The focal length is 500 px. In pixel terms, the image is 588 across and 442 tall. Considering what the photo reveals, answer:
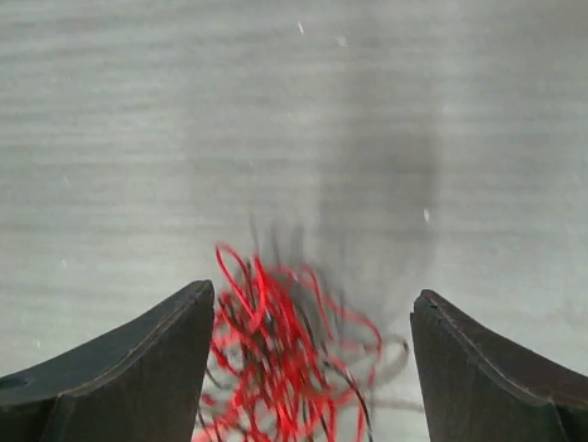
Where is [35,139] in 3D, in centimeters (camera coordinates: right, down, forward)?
(-15.2, -4.8, 30.0)

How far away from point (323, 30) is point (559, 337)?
0.597 ft

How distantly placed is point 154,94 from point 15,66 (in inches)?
3.70

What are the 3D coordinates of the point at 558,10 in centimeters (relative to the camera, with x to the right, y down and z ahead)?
(11.1, -8.8, 20.3)

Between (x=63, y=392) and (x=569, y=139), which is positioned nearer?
(x=63, y=392)

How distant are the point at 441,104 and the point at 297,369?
0.15 metres

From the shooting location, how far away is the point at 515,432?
7.0 cm

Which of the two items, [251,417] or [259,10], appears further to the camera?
[251,417]

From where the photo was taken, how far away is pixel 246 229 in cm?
26.5

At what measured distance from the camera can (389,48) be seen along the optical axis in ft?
0.75

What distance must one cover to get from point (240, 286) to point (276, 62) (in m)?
0.12

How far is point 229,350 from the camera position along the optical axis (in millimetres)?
273

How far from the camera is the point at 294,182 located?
0.25 meters

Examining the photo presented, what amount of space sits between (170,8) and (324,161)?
0.11m

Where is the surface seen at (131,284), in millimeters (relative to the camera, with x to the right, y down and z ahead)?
(-95, 38, 295)

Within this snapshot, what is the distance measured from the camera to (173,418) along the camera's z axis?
112 millimetres

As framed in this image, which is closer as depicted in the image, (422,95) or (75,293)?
(422,95)

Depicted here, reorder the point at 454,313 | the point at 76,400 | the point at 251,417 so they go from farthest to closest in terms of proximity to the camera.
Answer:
the point at 251,417 → the point at 454,313 → the point at 76,400

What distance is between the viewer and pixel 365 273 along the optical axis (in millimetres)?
247

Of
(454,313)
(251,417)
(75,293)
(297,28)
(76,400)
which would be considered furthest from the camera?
(75,293)

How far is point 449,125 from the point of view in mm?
224

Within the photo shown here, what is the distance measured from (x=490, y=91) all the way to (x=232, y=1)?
5.18 inches

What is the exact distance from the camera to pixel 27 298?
32.3cm
